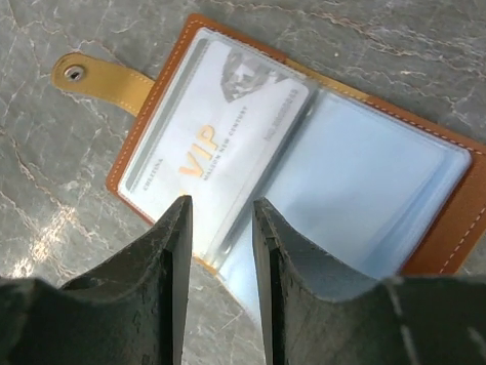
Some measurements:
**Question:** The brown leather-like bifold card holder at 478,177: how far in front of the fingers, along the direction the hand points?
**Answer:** 0.006 m

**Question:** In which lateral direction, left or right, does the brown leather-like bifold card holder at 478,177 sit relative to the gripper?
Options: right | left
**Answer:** right

